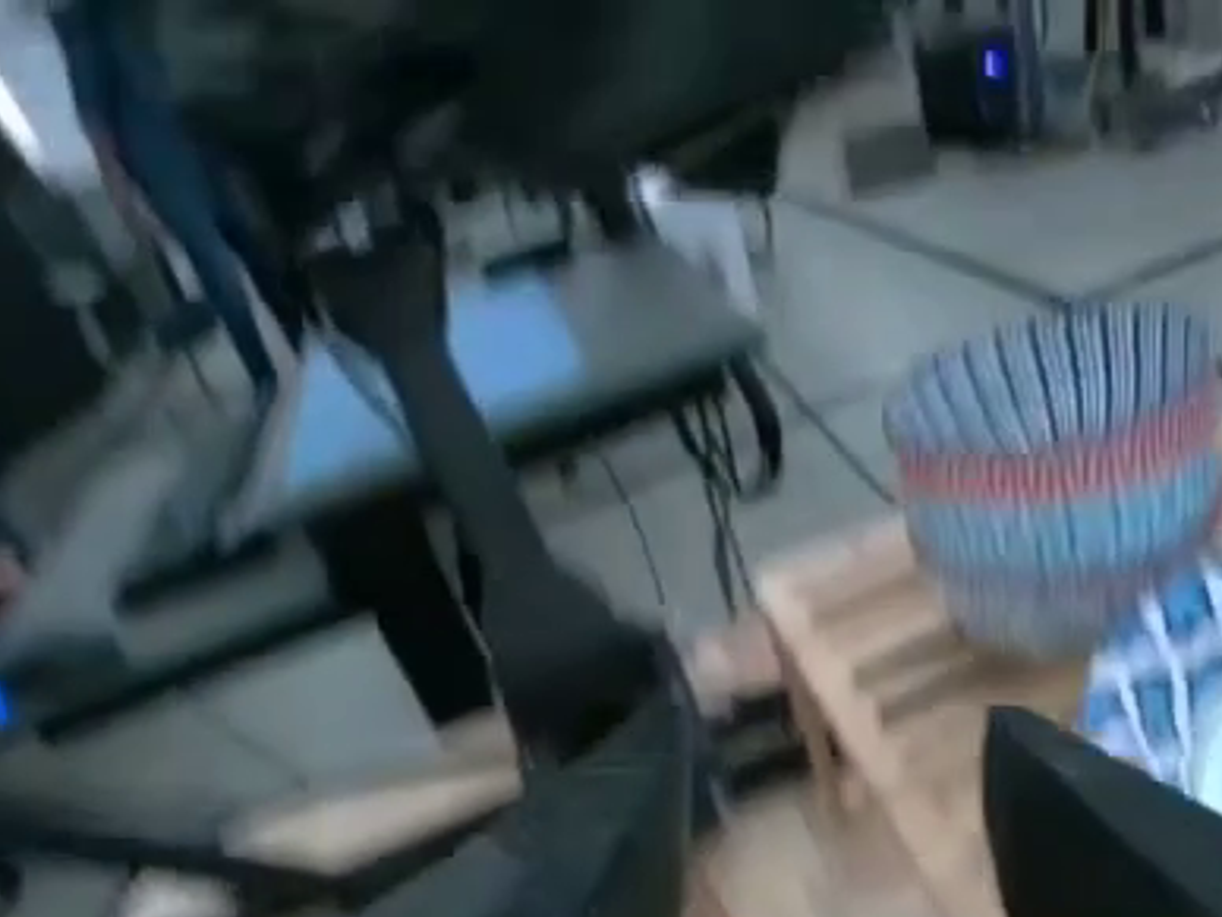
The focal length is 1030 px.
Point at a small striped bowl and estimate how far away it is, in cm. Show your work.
Location: (1056, 442)
Edges: (906, 517), (1220, 447)
Apparent span = sqrt((1220 - 906)**2 + (517 - 447)**2) = 322 px
Real span ~ 10.8 cm
Distance = focal length * real span / apparent span = 1030 * 10.8 / 322 = 34.5 cm
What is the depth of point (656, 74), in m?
0.225
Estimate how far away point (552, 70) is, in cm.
23.1
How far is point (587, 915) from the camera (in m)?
0.065
